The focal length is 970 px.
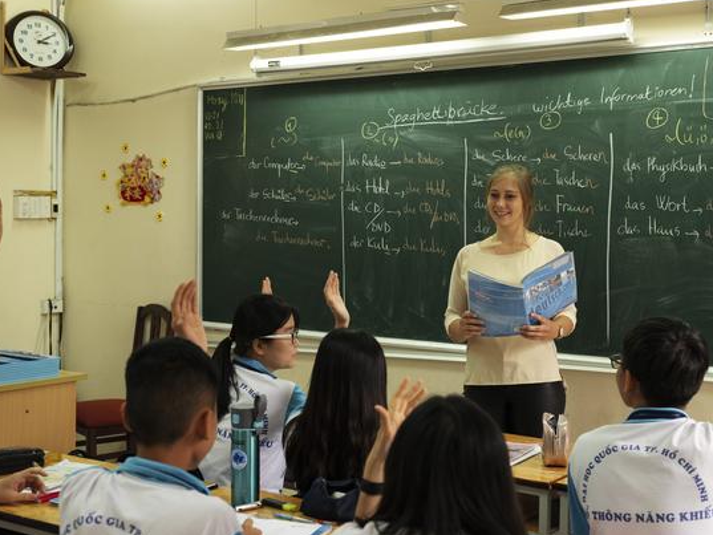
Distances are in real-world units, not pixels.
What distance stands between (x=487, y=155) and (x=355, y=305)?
1090mm

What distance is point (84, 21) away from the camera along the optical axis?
6.23 metres

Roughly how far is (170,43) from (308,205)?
1438 mm

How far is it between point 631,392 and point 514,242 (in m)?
1.86

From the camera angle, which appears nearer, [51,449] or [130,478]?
[130,478]

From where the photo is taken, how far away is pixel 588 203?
14.3ft

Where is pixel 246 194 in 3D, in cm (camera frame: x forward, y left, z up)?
(556, 63, 42)

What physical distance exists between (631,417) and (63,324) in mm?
4937

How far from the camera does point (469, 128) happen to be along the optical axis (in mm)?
4710

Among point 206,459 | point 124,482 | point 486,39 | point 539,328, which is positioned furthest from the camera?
point 486,39

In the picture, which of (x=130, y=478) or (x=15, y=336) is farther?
(x=15, y=336)

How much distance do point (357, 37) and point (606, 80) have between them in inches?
52.4

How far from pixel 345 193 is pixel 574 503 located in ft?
9.95

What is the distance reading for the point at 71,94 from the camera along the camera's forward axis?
6320mm

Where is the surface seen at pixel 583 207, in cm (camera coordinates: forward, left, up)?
(437, -103, 27)

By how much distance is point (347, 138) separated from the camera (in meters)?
5.15

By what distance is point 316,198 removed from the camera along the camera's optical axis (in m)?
5.27

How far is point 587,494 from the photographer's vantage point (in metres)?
2.25

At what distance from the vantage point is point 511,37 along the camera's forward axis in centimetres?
449

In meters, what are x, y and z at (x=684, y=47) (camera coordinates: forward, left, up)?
(4.07, -1.40, 0.94)

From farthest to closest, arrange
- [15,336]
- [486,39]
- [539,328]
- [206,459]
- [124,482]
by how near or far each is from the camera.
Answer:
[15,336]
[486,39]
[539,328]
[206,459]
[124,482]

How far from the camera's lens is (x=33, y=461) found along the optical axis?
302cm

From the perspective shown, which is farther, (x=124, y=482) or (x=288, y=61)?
(x=288, y=61)
